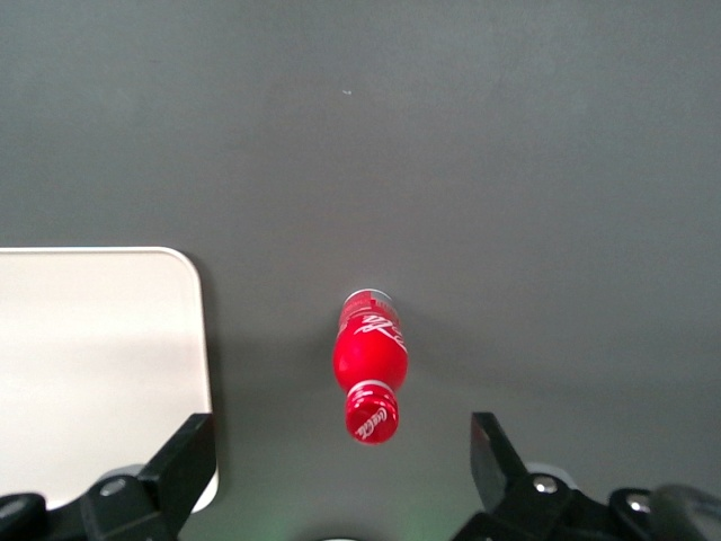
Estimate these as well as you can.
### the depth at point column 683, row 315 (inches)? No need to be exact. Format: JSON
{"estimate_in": 16}

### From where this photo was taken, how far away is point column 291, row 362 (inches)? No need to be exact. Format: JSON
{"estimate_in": 16}

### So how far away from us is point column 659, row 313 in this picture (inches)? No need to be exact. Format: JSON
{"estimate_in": 16}

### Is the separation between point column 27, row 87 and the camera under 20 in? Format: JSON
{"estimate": true}

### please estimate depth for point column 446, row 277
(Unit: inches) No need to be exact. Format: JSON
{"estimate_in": 16}

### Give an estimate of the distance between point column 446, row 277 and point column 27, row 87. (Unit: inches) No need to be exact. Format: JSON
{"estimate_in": 15}

